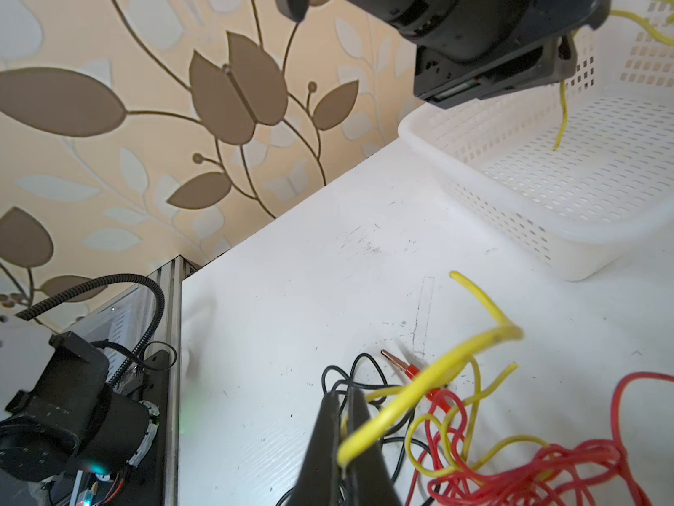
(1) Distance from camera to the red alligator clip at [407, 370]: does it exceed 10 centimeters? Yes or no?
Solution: yes
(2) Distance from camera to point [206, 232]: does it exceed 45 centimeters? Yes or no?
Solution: yes
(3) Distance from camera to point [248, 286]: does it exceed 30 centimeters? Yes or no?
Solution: yes
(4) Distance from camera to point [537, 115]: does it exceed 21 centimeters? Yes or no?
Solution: yes
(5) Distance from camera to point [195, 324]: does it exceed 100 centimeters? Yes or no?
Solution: no
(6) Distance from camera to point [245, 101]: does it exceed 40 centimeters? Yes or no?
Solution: yes
